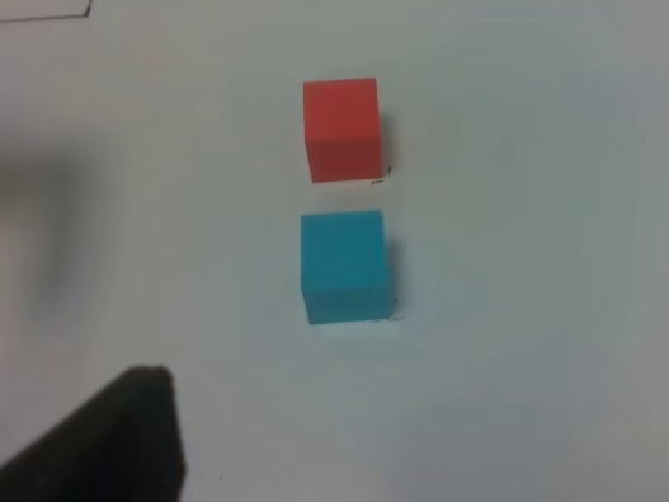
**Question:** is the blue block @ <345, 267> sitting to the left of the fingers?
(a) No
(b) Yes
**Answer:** (b)

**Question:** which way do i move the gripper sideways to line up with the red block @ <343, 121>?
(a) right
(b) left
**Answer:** (b)

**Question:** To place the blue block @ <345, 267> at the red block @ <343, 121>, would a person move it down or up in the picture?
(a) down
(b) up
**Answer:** (b)

